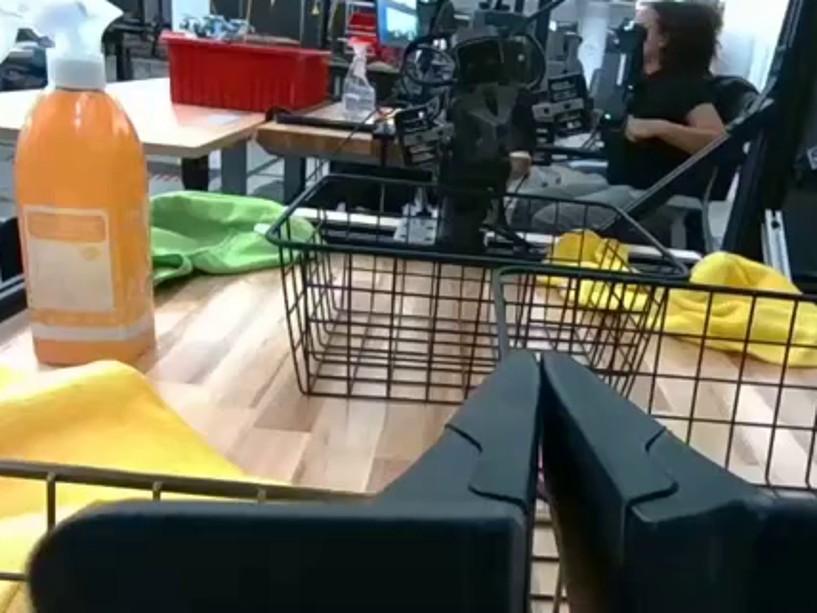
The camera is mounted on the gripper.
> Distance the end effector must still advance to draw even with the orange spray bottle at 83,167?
31 cm ahead.
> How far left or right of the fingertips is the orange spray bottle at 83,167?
28 cm left to line up with the orange spray bottle at 83,167.
